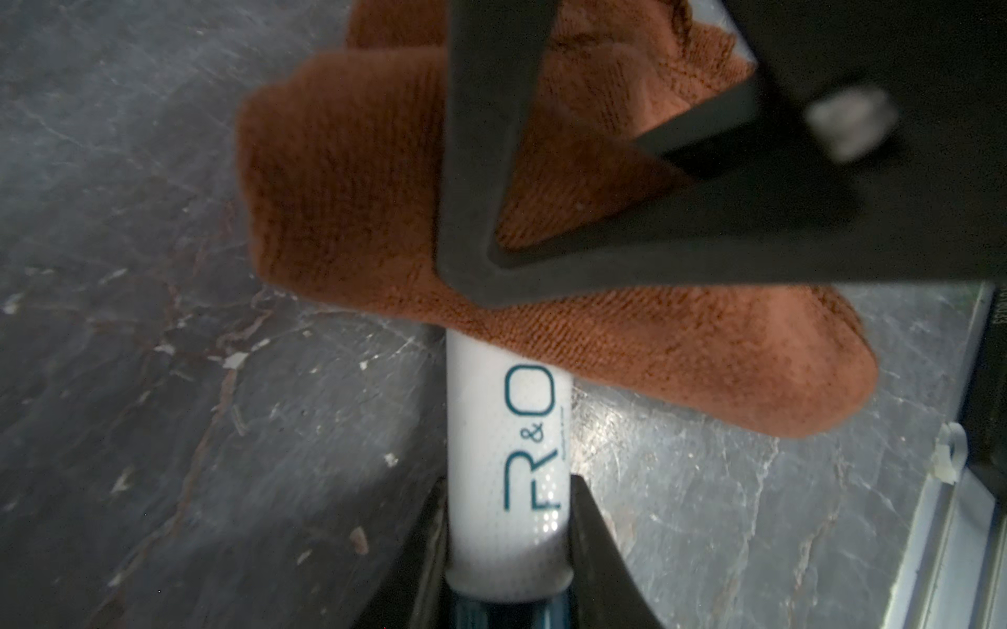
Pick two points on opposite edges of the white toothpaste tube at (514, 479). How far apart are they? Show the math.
Physical size ≈ 2.8 cm
Edge pixels: (447, 479), (570, 479)
Size in pixels = 570 - 447 = 123 px
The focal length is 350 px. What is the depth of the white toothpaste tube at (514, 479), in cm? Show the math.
Distance = focal length × physical size / size in pixels = 350 × 2.8 / 123 = 8.0 cm
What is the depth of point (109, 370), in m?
0.085
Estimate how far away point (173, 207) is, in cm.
9.7
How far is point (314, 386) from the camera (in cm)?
9.6
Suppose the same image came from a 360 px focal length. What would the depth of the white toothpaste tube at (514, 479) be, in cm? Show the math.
Distance = focal length × physical size / size in pixels = 360 × 2.8 / 123 = 8.2 cm
